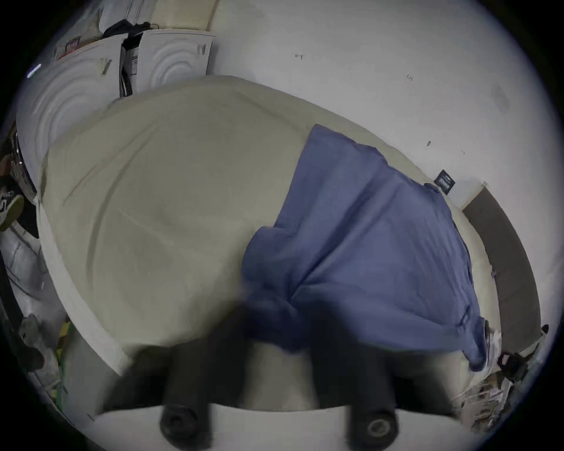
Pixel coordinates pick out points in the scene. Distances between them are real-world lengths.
distance from point (251, 191) to point (317, 161) is roughly 15.1cm
Of point (317, 161) and point (314, 232), the one nearer the lens is point (314, 232).
In the depth comparison of point (159, 312) and point (276, 207), the closer one is point (159, 312).
The camera is separated from point (268, 204) by 18.6cm.
Point (174, 115) is at a depth of 26.0cm.
The estimated depth of point (251, 191) from the camera is 18.8cm.
